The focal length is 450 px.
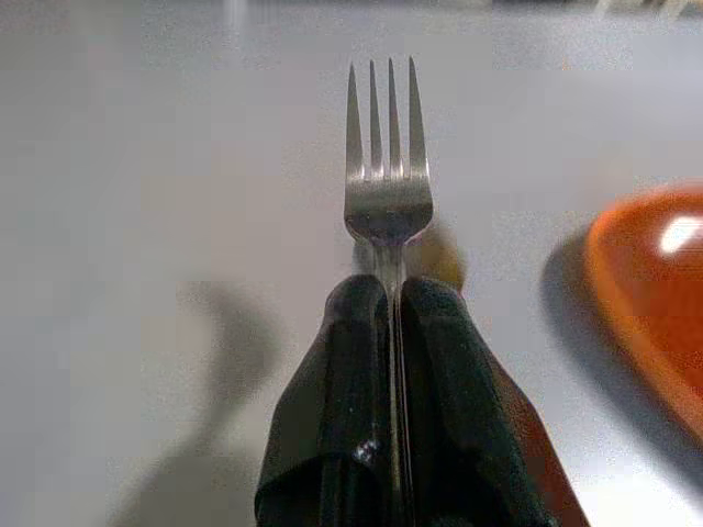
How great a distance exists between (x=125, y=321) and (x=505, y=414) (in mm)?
158

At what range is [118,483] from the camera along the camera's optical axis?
131 millimetres

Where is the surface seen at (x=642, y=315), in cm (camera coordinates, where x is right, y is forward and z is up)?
(11.4, 17.5, -2.1)

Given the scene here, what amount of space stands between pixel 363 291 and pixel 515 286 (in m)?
0.14

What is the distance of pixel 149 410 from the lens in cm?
14.8

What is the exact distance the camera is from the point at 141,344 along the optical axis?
0.547 ft

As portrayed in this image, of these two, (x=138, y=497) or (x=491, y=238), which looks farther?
(x=491, y=238)

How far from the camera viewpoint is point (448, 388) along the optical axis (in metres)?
0.06

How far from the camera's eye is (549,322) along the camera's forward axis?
0.19 m

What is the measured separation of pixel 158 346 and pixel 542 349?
14.9 cm

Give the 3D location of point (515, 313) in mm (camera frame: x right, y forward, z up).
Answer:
(68, 190, -22)

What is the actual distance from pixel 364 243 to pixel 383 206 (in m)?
0.01

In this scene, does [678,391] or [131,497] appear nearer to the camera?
[131,497]

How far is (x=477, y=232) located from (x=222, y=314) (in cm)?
13.1

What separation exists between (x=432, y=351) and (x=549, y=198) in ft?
0.71

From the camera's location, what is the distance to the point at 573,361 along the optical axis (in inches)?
6.83

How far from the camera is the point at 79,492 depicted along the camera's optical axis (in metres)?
0.13

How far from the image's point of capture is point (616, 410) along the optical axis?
0.16 meters

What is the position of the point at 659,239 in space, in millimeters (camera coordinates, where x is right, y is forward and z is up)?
(147, 214, 11)

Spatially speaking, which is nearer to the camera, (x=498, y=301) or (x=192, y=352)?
(x=192, y=352)

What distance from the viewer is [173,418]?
0.482 feet

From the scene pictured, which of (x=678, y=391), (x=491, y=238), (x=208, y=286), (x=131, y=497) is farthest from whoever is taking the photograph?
(x=491, y=238)

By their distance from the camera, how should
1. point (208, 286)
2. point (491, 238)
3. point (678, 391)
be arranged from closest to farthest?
point (678, 391) → point (208, 286) → point (491, 238)
